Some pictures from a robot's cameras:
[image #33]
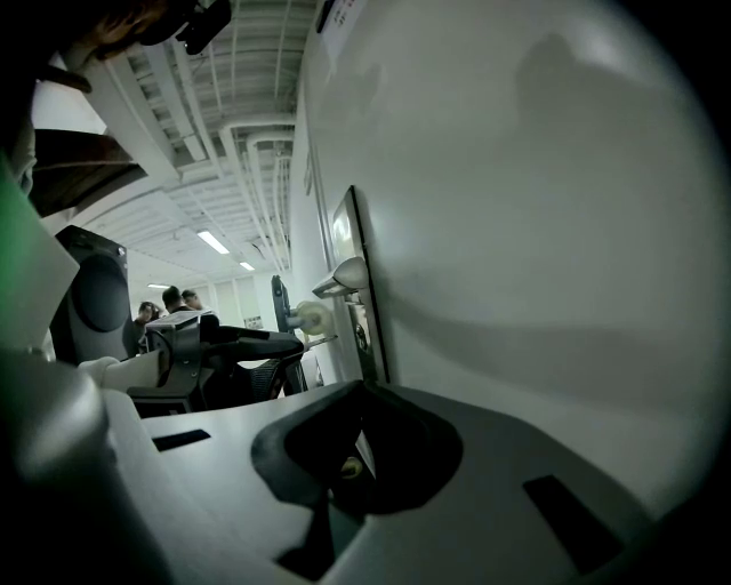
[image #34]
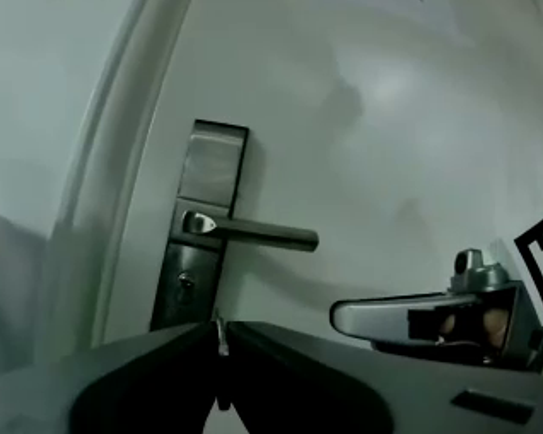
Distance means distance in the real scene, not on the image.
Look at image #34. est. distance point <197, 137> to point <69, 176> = 19.1 cm
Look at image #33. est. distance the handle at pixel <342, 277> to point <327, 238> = 30.6 cm
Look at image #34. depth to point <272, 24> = 32.0 cm
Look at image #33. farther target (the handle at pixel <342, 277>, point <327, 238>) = point <327, 238>
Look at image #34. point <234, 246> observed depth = 30.1 cm
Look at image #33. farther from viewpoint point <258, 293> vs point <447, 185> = point <258, 293>
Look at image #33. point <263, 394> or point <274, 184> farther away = point <274, 184>
